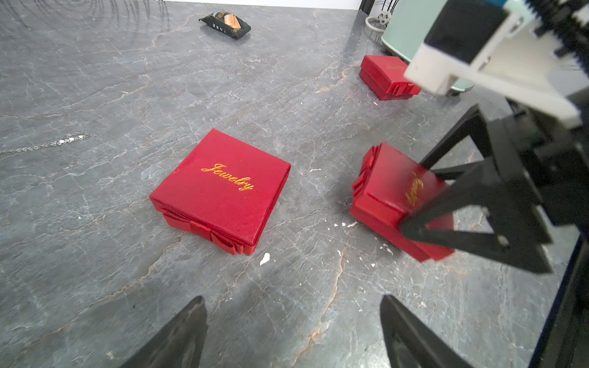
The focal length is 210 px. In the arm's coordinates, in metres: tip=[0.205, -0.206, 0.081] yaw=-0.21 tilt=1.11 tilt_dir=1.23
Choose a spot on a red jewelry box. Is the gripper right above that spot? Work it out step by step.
Red jewelry box: at (215, 200)
Going straight down, the gripper lands at: (267, 319)
Gap right in the image ≈ -0.050 m
Gap up in the image ≈ 0.072 m
Image right, in the arm's axes = (cos(yaw), sin(yaw)) = (cos(-0.21), sin(-0.21)) = (0.978, -0.208)
Image up, in the arm's axes = (-sin(yaw), cos(yaw)) = (0.208, 0.978)
Move = gap right × image right + gap up × image up = -0.050 × (0.978, -0.208) + 0.072 × (0.208, 0.978) = (-0.034, 0.081) m
Goal = tip + move = (0.205, -0.206) + (-0.034, 0.081) = (0.171, -0.125) m
Length of the move = √((-0.034)² + 0.081²) = 0.088 m
Lined up (within 0.02 m)? 0.088 ≥ 0.02, so no
